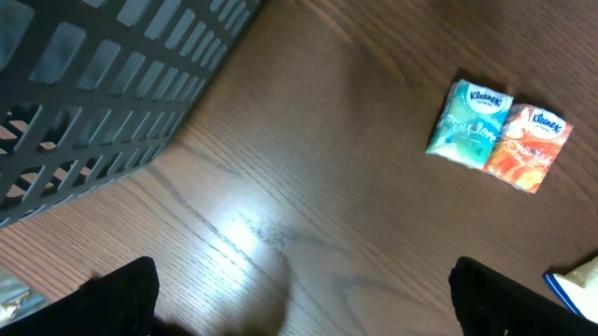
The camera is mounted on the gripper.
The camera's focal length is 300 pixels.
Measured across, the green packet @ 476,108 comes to 5.4 centimetres.
